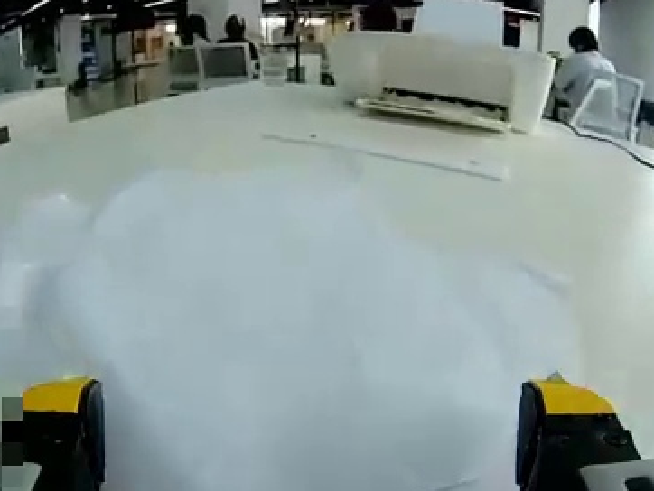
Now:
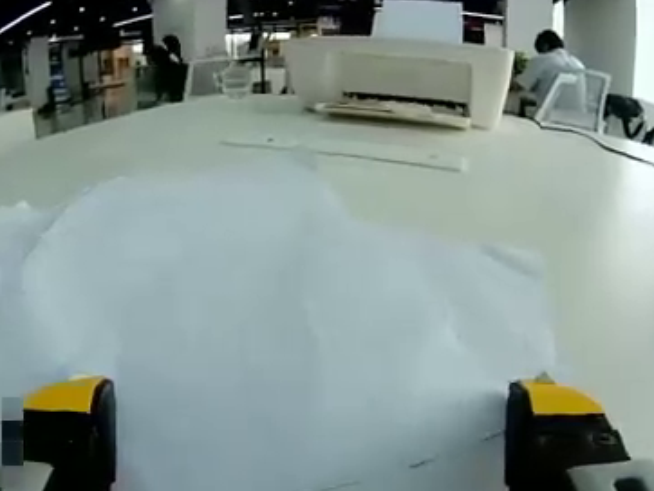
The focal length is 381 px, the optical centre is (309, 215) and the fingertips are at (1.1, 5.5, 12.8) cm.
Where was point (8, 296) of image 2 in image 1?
[46, 298]
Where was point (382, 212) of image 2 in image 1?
[425, 222]
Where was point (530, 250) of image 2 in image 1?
[561, 266]
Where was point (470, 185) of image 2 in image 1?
[507, 193]
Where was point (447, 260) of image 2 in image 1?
[486, 277]
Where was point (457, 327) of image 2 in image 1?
[491, 347]
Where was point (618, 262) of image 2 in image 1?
[646, 283]
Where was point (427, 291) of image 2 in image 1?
[466, 309]
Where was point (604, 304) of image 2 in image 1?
[629, 327]
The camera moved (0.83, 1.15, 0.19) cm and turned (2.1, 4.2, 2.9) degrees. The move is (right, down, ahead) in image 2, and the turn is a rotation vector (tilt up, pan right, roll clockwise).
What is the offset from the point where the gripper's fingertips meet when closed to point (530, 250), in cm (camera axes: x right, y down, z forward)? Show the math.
Same point in image 1: (561, 266)
Lens distortion: too large to triangulate
Depth by eye ≈ 20.4 cm
Right of the camera ≈ 13.5 cm
Down from the camera ≈ 2.1 cm
From the fingertips = (right, down, depth) − fingertips = (13.5, 2.1, 20.4) − (1.1, 5.5, 12.8) = (12.4, -3.4, 7.6) cm
Between the fingers? no
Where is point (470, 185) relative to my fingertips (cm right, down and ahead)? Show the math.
Same point in image 1: (507, 193)
Lens distortion: significant, but it mostly cancels in the depth
Corrected for the turn = (507, 193) rotated by (-2.1, -4.2, -2.9) degrees = (472, 199)
Parallax in y = 199 − 185 = 14 px
Pixels from centre = 199 − 215 = -16 px
Depth = (focal length × move down − pixels from centre × move ahead) ÷ parallax = (381 × 1.15 − (-16) × 0.19) ÷ 14 = (438.15 − (-3.04)) ÷ 14 = 441.19 ÷ 14 = 31.5 cm
Right of the camera ≈ 14.3 cm
Down from the camera ≈ -2.7 cm
From the fingertips = (right, down, depth) − fingertips = (14.3, -2.7, 31.5) − (1.1, 5.5, 12.8) = (13.2, -8.2, 18.7) cm
Between the fingers? no
